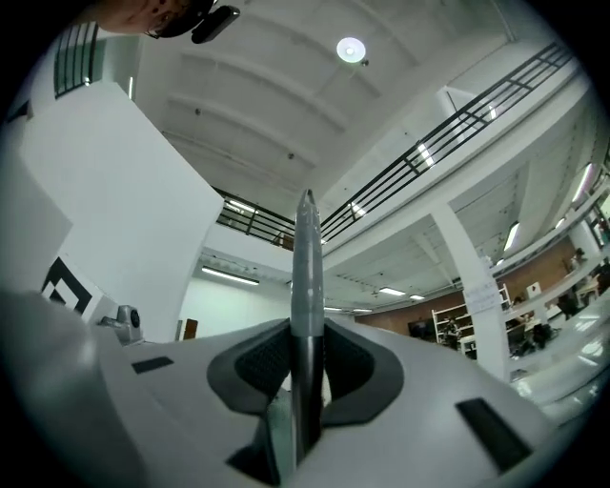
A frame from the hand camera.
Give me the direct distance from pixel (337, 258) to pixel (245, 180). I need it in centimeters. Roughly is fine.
472 centimeters
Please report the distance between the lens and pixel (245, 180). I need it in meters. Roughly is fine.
4.90 meters
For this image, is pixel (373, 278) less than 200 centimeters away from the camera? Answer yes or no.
no
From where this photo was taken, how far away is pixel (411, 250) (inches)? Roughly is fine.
94 inches
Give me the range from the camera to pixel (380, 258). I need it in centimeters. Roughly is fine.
270 centimeters
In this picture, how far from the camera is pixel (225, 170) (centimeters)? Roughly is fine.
446 centimeters
